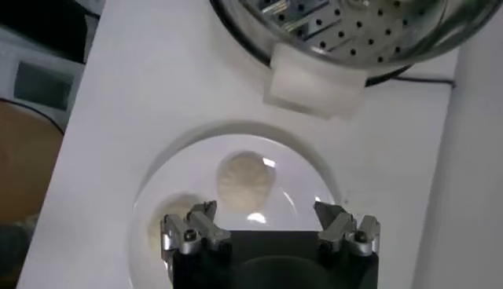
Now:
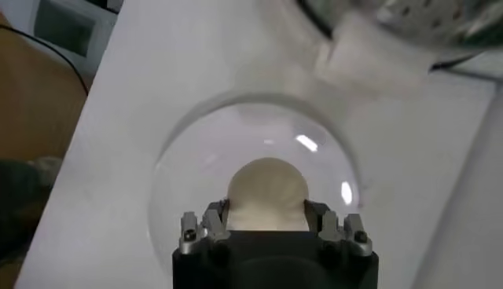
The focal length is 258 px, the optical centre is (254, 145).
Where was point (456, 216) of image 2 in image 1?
[437, 216]
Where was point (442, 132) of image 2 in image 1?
[408, 136]
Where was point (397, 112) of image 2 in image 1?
[361, 123]
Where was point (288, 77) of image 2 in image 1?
[251, 105]
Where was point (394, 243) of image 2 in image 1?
[382, 253]
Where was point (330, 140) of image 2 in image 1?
[299, 159]
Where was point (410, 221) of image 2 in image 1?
[394, 228]
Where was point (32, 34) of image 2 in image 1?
[12, 96]
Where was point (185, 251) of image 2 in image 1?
on the gripper
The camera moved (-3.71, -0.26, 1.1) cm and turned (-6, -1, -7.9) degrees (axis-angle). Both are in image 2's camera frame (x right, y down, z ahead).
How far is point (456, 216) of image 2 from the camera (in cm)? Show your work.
In image 1: (437, 216)
Lens distortion: small
With the camera's turn undone = (437, 216) rotated by (6, 1, 7.9) degrees = (429, 213)
Shift in x = 429 - 456 = -27 px
Pixels from centre = 429 - 254 = 175 px
Depth = (focal length * move right - pixels from centre * move ahead) / shift = (258 * (-3.71) - 175 * 1.1) / (-27) = (-957.18 - 192.5) / (-27) = -1149.68 / (-27) = 42.6 cm
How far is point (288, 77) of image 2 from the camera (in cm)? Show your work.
In image 1: (251, 105)
Lens distortion: small
With the camera's turn undone = (251, 105) rotated by (6, 1, 7.9) degrees = (263, 77)
Shift in x = 263 - 288 = -25 px
Pixels from centre = 263 - 254 = 9 px
Depth = (focal length * move right - pixels from centre * move ahead) / shift = (258 * (-3.71) - 9 * 1.1) / (-25) = (-957.18 - 9.9) / (-25) = -967.08 / (-25) = 38.7 cm
